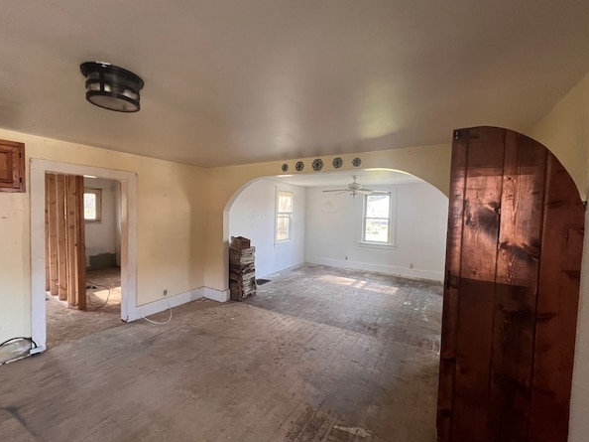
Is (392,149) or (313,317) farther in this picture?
(313,317)

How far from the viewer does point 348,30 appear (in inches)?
41.5

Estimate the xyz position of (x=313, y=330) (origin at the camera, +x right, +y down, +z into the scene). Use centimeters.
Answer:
(26, 148, 351)

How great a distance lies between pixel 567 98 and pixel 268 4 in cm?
188

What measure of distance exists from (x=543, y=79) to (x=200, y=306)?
4625 millimetres

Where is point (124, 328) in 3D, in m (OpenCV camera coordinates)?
(-2.23, 1.41, 3.45)

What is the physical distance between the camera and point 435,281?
623 centimetres

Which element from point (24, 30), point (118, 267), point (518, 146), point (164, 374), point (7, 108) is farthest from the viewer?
point (118, 267)

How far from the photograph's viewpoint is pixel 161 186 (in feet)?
13.1

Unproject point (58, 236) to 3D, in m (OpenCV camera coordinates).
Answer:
(-3.80, 0.26, 4.24)

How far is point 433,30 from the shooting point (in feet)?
3.40

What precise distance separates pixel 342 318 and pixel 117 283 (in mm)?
4813

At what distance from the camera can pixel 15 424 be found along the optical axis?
6.16 ft

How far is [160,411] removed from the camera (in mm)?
2026

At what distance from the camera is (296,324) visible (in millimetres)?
3684

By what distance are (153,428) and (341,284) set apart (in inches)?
176

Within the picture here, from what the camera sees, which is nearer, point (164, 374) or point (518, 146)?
point (518, 146)

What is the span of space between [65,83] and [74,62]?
0.35 metres

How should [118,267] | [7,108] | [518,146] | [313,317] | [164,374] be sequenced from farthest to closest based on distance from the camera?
[118,267]
[313,317]
[164,374]
[7,108]
[518,146]

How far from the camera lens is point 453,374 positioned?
5.47 feet

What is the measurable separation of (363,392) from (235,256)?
2.99 metres

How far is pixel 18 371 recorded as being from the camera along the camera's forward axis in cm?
249

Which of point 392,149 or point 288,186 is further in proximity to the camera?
point 288,186
